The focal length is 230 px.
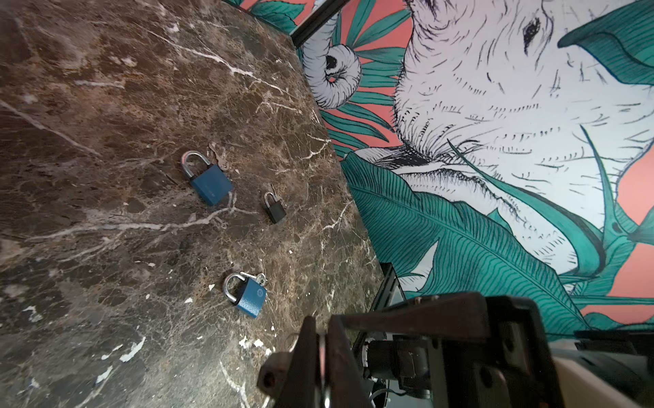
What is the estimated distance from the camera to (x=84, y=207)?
21.3cm

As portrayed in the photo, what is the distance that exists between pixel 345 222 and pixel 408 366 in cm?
30.2

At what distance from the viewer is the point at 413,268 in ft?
2.344

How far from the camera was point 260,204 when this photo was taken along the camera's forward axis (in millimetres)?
385

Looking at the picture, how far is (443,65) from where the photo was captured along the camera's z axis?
0.557m

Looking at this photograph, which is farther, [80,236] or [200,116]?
[200,116]

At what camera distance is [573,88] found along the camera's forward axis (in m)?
0.459

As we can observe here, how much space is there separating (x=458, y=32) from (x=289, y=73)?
1.334 feet

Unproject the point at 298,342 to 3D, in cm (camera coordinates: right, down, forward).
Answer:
(-0.7, 4.6, 7.7)

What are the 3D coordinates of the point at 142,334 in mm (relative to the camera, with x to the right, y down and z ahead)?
(-170, 124, 219)

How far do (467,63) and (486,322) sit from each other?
60.7 cm

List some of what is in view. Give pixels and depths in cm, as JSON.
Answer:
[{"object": "marble table", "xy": [106, 230], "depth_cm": 22.0}]

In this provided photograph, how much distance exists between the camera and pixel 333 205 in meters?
0.569

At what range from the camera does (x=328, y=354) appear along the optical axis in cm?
7.3

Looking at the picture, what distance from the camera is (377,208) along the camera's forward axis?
2.378 ft

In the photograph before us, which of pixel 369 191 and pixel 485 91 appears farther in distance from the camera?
pixel 369 191

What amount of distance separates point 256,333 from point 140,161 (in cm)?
24.6
